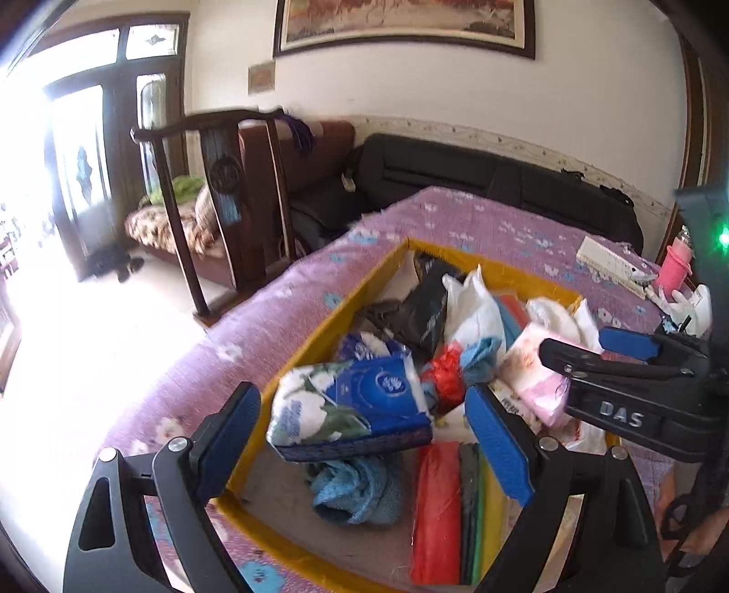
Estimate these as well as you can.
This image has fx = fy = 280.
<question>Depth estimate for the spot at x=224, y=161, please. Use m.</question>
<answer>0.606 m or so.</answer>
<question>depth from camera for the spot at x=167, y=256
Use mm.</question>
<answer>1682 mm.</answer>
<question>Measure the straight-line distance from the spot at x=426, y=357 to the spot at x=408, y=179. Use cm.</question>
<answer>It's about 151.1 cm.</answer>
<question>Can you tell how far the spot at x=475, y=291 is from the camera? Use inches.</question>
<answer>I'd say 9.7 in.</answer>
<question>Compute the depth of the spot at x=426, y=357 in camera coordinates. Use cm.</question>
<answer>Roughly 21.4 cm from the viewpoint.</answer>
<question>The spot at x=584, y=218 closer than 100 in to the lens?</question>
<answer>Yes</answer>
